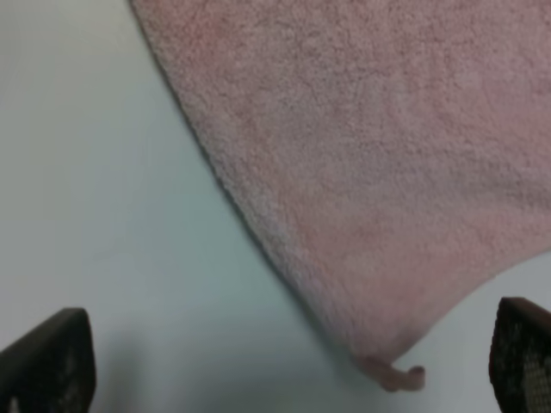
| the surface at (133, 48) camera depth | 6.6 inches. |
| the surface at (428, 47) distance from viewpoint | 6.9 inches. |
| larger camera distance the surface at (71, 64) or the surface at (323, 379) | The surface at (323, 379). |
| lens-to-surface at (191, 62) distance | 6.4 inches. |
| the surface at (201, 253) range from camera | 7.4 inches. |
| the surface at (86, 21) distance to camera | 6.4 inches. |
